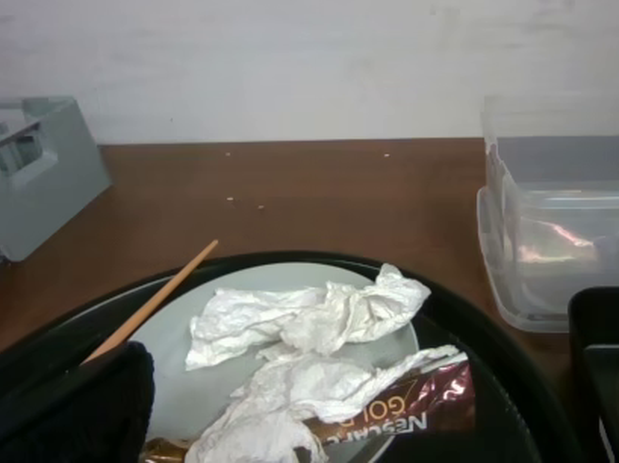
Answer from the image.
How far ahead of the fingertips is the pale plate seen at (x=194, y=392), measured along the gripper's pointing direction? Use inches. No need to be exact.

~6 inches

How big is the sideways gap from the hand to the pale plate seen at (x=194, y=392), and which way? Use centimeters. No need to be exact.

11 centimeters to the left

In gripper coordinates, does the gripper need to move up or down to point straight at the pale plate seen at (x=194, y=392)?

down

